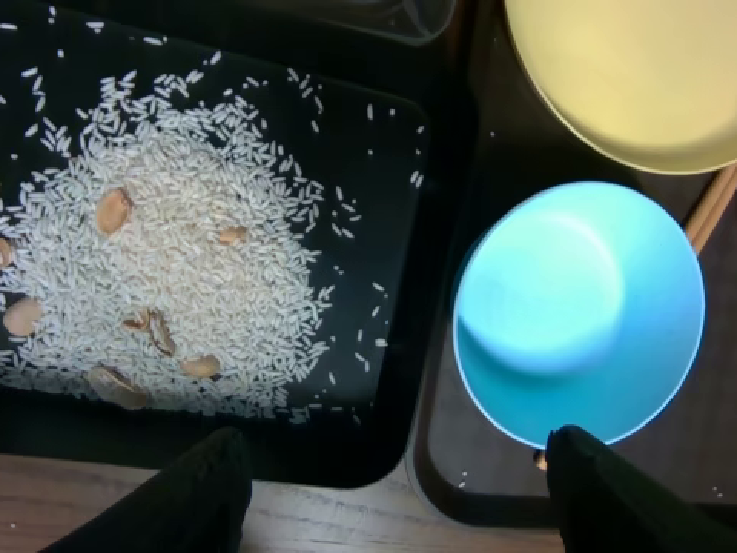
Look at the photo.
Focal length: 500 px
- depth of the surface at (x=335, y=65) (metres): 0.223
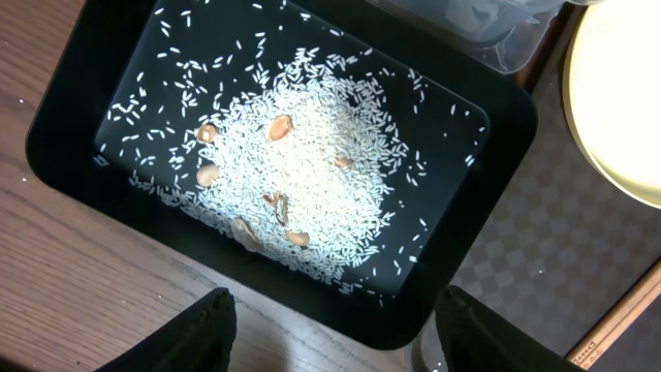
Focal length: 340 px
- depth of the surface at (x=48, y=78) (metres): 0.240
